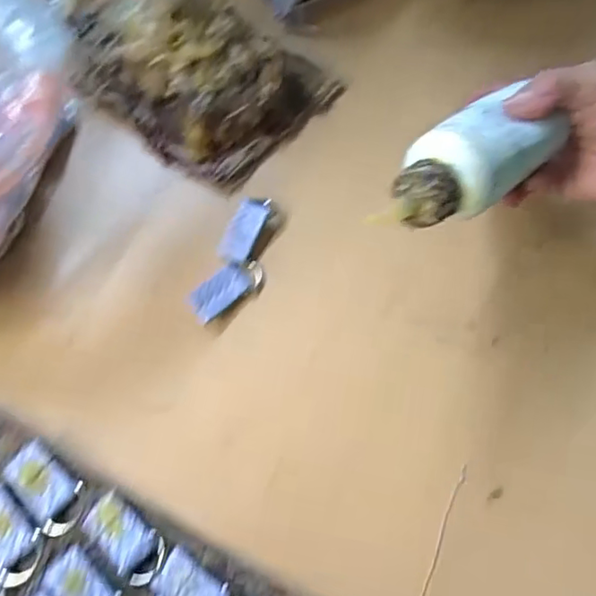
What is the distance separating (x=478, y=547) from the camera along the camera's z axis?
0.308m

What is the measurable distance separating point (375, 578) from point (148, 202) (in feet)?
0.857

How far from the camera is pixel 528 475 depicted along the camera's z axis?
0.319 meters

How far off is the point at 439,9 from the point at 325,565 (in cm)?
37.8

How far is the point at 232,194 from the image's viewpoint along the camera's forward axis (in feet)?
1.199

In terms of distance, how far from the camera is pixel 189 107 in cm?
35.5

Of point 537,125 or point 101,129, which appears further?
point 101,129

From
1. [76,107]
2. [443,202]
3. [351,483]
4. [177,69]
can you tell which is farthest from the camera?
[76,107]

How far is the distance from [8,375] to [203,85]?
0.206 m

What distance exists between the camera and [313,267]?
35.4 centimetres

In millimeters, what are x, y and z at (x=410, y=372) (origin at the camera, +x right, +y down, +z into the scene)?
(67, 44, 334)

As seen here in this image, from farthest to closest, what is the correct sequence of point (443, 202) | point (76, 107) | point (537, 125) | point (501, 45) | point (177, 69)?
point (501, 45) → point (76, 107) → point (177, 69) → point (537, 125) → point (443, 202)

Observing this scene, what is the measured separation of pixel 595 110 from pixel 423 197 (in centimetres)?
11.3

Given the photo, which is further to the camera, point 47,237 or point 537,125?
point 47,237

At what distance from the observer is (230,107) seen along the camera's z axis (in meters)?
0.353

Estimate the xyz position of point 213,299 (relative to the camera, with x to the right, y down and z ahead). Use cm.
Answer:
(-5.0, 0.1, 33.8)

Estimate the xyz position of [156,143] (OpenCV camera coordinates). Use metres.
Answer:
(-0.094, -0.102, 0.375)

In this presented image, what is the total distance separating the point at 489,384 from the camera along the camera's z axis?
334 mm

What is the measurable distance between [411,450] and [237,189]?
19.3 centimetres

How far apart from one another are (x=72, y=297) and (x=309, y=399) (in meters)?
0.158

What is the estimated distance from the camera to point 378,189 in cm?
37.9

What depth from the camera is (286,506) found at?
0.999 ft

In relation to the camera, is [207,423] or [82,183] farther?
[82,183]
